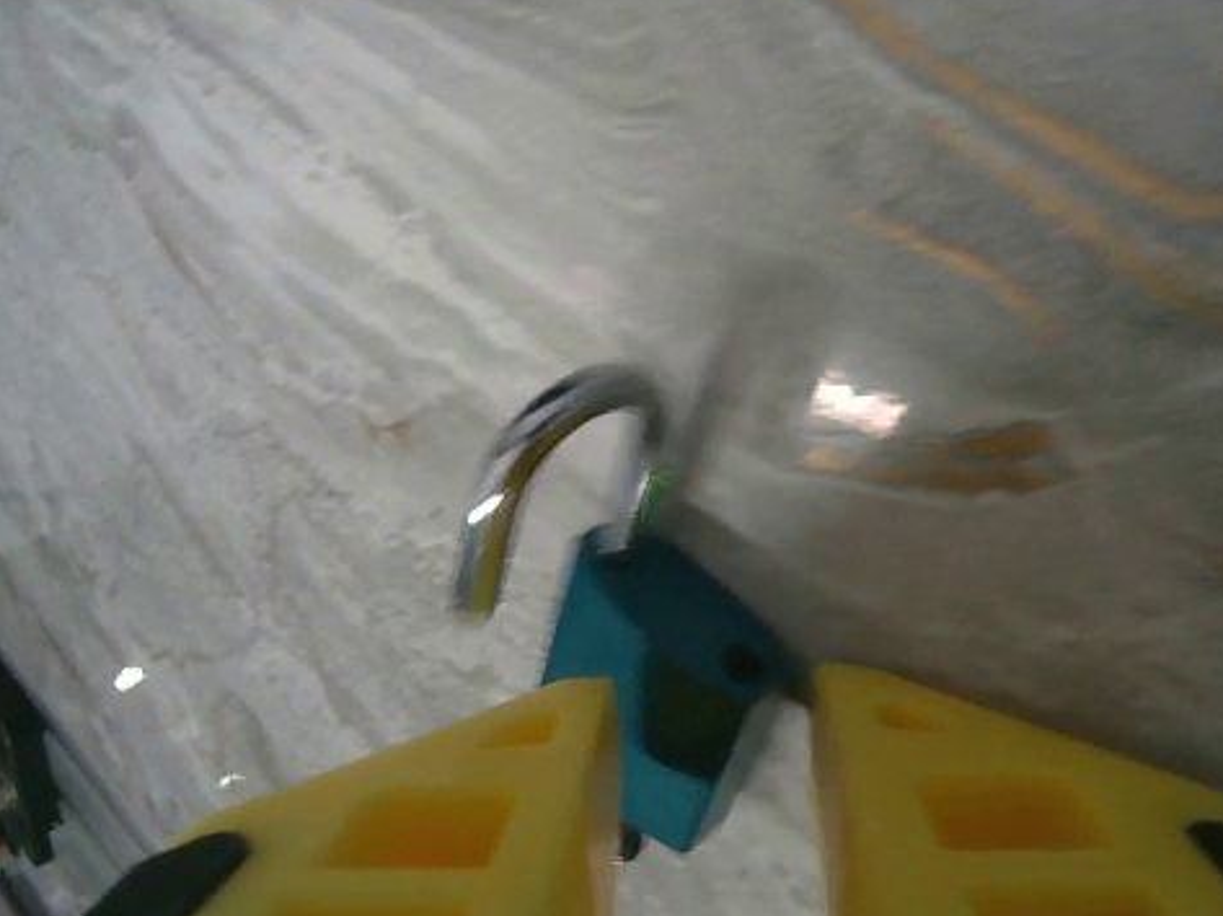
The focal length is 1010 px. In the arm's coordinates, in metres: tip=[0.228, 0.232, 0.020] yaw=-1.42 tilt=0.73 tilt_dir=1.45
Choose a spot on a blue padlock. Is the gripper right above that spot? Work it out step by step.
Blue padlock: at (655, 679)
Where the gripper would land: (715, 720)
Offset right in the picture ≈ -0.004 m
Offset up in the picture ≈ 0.005 m
Picture right, in the arm's axes = (cos(yaw), sin(yaw)) = (cos(-1.42), sin(-1.42)) = (0.150, -0.989)
Picture up, in the arm's axes = (-sin(yaw), cos(yaw)) = (0.989, 0.150)
Move = offset right × picture right + offset up × picture up = -0.004 × (0.150, -0.989) + 0.005 × (0.989, 0.150) = (0.004, 0.005) m
New position = tip + move = (0.228, 0.232) + (0.004, 0.005) = (0.232, 0.237) m
Distance to move = √(0.004² + 0.005²) = 0.006 m
Lined up (within 0.02 m)? 0.006 < 0.02, so yes
